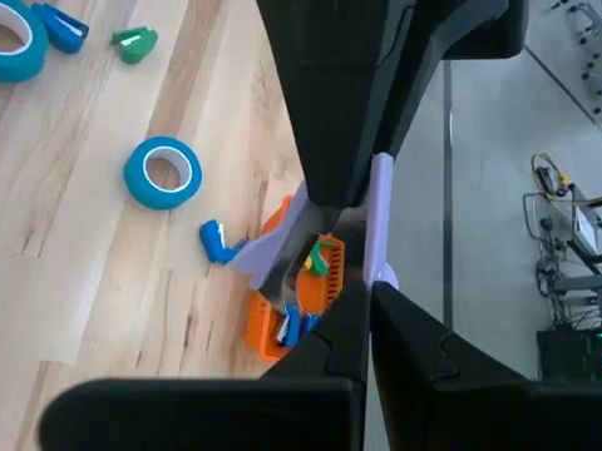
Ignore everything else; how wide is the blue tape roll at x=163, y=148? 64 mm
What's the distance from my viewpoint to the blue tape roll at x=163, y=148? 355 mm
